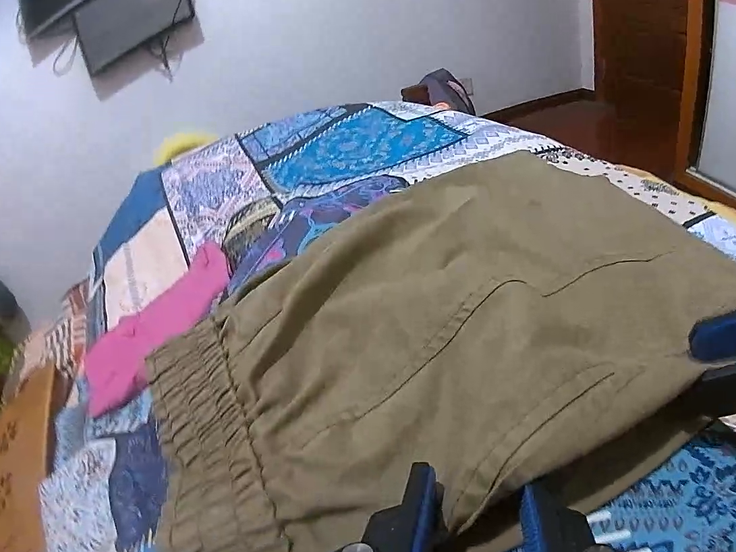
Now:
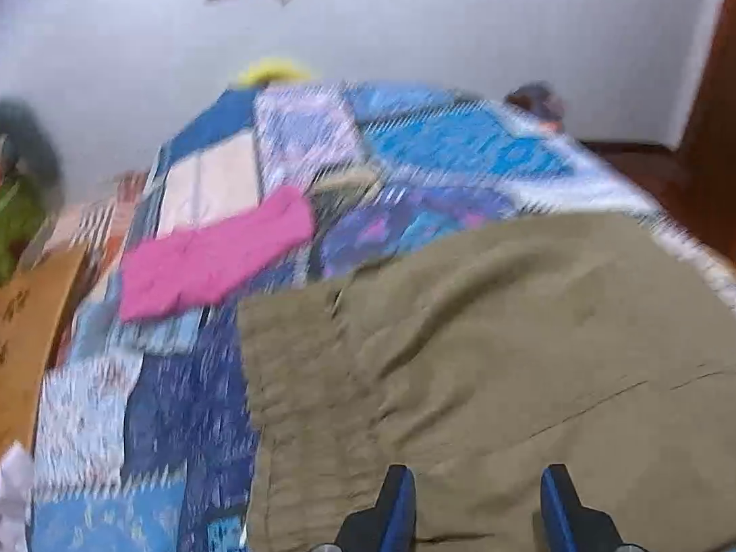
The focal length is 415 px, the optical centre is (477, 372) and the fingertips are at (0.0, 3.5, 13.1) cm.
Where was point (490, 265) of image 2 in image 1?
[347, 240]
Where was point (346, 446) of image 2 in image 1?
[231, 451]
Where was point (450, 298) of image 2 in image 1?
[309, 284]
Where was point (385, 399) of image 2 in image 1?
[260, 398]
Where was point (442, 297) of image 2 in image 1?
[301, 286]
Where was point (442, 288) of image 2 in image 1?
[304, 277]
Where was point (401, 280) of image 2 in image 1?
[270, 285]
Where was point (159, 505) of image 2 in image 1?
out of view
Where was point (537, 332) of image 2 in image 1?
[397, 285]
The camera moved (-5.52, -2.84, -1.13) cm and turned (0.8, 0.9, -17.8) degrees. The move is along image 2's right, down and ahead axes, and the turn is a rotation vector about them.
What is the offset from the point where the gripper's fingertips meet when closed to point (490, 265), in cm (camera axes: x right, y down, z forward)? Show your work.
Same point in image 1: (347, 240)
Lens distortion: small
Without the rotation = (347, 240) rotated by (-0.8, -0.9, 17.8) degrees = (386, 211)
Parallax in x = 386 − 490 = -104 px
Pixels from centre = 386 − 477 = -91 px
Depth = (focal length × move right − pixels from centre × move ahead) ÷ parallax = (415 × (-5.52) − (-91) × (-1.13)) ÷ (-104) = (-2290.8 − 102.83) ÷ (-104) = -2393.63 ÷ (-104) = 23.0 cm
Right of the camera ≈ 0.7 cm
Down from the camera ≈ -6.1 cm
Offset = (right, down, depth) − fingertips = (0.7, -6.1, 23.0) − (0.0, 3.5, 13.1) = (0.7, -9.6, 9.9) cm
Between the fingers? no
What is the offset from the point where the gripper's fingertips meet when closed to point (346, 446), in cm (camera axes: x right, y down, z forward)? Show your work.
Same point in image 1: (231, 451)
Lens distortion: too large to triangulate
Estimated depth ≈ 16.0 cm
Right of the camera ≈ -5.3 cm
Down from the camera ≈ 3.0 cm
Offset = (right, down, depth) − fingertips = (-5.3, 3.0, 16.0) − (0.0, 3.5, 13.1) = (-5.3, -0.5, 2.9) cm
Between the fingers? no
